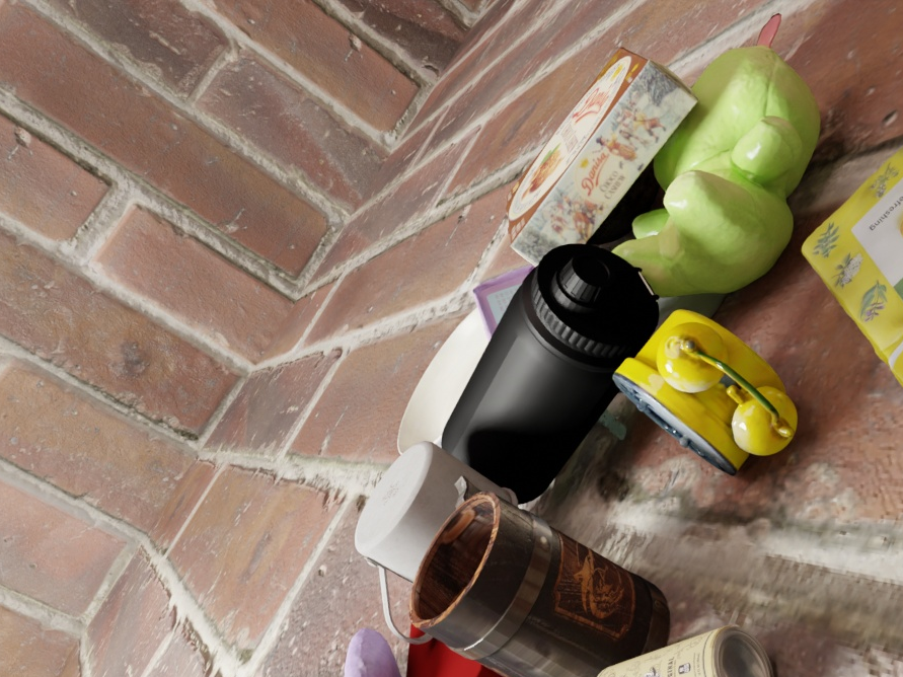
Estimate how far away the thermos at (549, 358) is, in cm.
58.9
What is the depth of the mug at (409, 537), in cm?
57.6
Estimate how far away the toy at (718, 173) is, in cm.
60.2
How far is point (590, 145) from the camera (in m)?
0.62
